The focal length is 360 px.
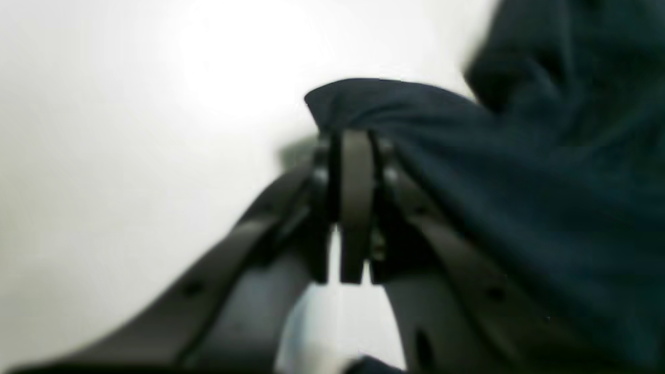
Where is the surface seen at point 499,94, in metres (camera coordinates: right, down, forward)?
(0.089, -0.050, 0.189)

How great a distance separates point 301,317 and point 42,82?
12.2 cm

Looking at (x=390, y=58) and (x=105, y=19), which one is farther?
(x=390, y=58)

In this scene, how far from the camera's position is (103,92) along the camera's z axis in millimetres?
125

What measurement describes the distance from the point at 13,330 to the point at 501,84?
0.226 meters

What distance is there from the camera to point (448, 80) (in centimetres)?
18.0

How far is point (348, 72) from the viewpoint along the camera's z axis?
160mm

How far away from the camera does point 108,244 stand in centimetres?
12.3

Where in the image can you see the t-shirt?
[576, 199]

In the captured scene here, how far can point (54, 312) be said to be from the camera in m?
0.117

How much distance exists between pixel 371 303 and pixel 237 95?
10.2 cm

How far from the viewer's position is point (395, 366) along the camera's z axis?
158mm

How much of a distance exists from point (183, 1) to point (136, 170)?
6.6 centimetres

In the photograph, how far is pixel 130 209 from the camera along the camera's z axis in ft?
0.414

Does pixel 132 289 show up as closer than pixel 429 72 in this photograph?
Yes

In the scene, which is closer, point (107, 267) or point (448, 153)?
point (107, 267)

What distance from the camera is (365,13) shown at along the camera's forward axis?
6.51 inches

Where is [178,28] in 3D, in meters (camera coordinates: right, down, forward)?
(-0.057, -0.059, 0.135)
